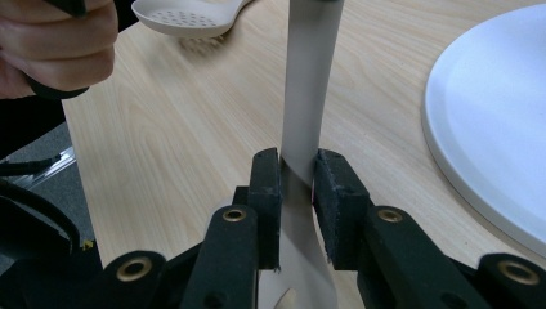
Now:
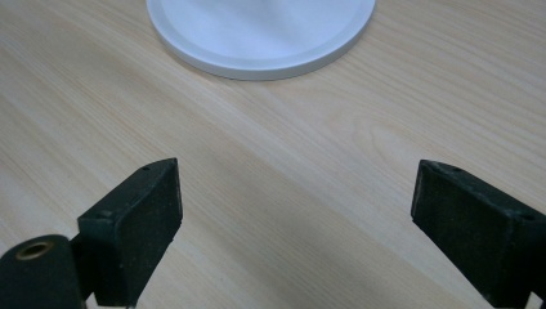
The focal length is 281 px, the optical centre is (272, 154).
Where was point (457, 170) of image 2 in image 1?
on the gripper
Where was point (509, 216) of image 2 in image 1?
on the gripper
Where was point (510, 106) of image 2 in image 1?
out of view
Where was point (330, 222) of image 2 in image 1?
out of view
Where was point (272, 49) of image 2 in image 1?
out of view
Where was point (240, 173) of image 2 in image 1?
out of view
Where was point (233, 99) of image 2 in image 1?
out of view
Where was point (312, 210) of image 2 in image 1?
out of view
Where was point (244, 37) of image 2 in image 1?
out of view
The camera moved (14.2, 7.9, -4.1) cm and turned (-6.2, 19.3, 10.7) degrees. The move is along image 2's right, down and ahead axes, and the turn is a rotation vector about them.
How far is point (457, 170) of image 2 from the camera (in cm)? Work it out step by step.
Match in image 1: it moves with the camera, so can't triangulate
Estimated depth: about 8.6 cm
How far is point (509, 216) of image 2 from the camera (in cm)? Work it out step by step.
Match in image 1: it moves with the camera, so can't triangulate
Estimated depth: about 6.3 cm
